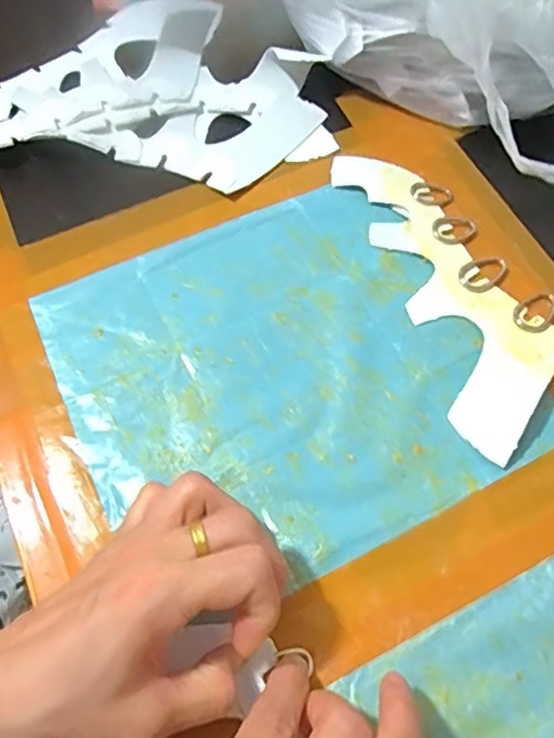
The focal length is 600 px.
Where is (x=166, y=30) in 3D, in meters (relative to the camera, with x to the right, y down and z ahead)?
(-0.085, -0.260, 0.455)

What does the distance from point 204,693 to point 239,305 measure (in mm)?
208

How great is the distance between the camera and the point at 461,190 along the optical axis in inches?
16.03

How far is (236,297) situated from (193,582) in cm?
18.5

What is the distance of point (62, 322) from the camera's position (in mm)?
363

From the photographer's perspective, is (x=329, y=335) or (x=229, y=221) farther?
(x=229, y=221)

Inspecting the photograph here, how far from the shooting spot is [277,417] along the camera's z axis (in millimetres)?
335

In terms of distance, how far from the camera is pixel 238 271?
37.7 cm

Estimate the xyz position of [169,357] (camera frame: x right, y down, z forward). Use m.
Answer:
(-0.063, -0.007, 0.352)

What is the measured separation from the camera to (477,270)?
37.5cm

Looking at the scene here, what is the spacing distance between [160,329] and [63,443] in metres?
0.086

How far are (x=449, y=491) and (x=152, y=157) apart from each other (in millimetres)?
296

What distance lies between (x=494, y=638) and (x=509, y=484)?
7.5 cm

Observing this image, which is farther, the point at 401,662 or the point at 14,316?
the point at 14,316

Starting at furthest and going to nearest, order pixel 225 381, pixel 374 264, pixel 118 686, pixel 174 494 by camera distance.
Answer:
pixel 374 264 > pixel 225 381 > pixel 174 494 > pixel 118 686

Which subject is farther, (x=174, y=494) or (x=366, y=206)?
(x=366, y=206)

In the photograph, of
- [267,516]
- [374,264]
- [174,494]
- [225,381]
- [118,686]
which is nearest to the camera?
[118,686]

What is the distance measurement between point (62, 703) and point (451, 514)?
19.6 centimetres

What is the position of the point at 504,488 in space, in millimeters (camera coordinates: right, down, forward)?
(117, 62, 317)

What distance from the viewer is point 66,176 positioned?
0.411 m

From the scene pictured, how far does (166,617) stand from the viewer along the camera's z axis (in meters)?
0.231

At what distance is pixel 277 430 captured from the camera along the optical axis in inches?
13.08

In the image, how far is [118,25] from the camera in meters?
0.474
